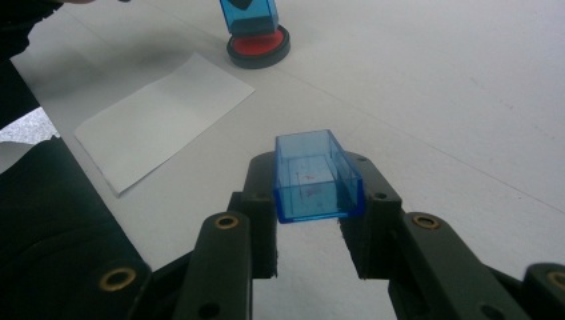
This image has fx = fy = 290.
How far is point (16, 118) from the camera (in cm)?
100.5
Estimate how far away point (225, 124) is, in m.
0.262
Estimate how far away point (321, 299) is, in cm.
16.7
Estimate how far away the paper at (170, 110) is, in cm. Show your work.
Physical span ≈ 15.1 cm
Opposite edges: (95, 162), (225, 72)
Span in the image = √((225 − 95)² + (162 − 72)²) = 158 px
Distance = focal length × physical span ÷ span in the image = 290 × 15.1 ÷ 158 = 27.7 cm
